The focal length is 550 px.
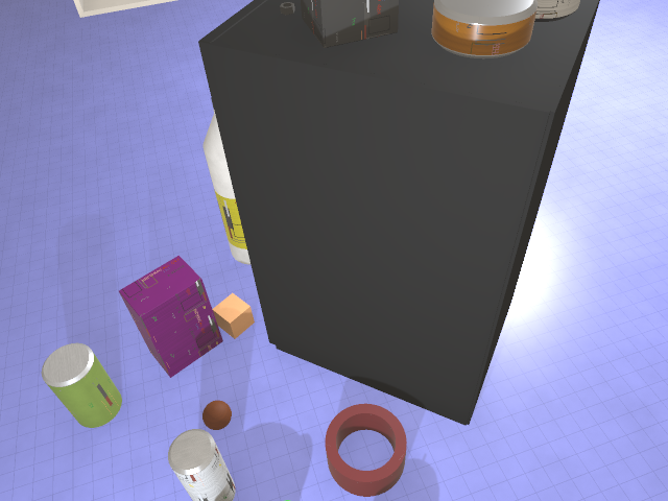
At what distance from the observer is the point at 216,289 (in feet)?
3.12

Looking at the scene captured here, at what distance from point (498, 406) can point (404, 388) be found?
0.448 ft

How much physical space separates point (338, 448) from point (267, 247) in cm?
29.0

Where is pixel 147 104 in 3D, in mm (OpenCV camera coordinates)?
(-465, -364, 1380)

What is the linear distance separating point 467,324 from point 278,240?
239 mm

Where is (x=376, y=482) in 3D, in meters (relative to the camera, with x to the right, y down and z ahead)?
(0.051, 0.282, 0.671)

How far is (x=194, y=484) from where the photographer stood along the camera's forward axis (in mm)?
622

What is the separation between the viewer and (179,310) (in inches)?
30.25

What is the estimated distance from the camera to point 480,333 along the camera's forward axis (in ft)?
2.00

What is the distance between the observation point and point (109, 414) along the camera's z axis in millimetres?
779

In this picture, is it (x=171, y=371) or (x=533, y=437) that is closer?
(x=533, y=437)

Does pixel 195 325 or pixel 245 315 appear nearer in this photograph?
pixel 195 325

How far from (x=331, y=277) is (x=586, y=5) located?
38.4 centimetres

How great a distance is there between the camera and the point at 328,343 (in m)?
0.78

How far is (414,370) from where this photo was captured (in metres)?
0.72

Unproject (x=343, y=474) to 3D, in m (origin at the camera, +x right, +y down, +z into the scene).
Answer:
(0.012, 0.273, 0.675)

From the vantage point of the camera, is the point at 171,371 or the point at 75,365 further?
the point at 171,371

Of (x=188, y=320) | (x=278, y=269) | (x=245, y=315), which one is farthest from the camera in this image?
(x=245, y=315)

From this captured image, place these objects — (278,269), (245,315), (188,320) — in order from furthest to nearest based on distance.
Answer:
(245,315)
(188,320)
(278,269)

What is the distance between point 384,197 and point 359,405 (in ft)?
1.07

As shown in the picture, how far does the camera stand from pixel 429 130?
45.9cm

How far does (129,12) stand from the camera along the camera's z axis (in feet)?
5.83

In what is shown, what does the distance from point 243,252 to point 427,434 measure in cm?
43.4
